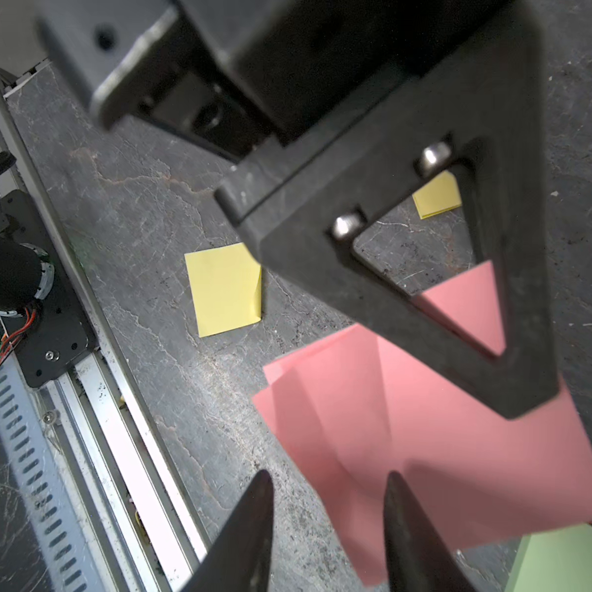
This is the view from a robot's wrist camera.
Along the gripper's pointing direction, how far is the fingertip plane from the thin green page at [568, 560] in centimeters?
7.4 centimeters.

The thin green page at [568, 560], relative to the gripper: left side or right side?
Right.

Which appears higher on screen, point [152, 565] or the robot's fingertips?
The robot's fingertips.

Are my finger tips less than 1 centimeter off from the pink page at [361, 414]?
Nope.

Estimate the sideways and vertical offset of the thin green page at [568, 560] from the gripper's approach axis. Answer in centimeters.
17.0 centimeters right, then 17.8 centimeters down.

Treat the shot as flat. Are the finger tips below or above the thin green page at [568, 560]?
Above.

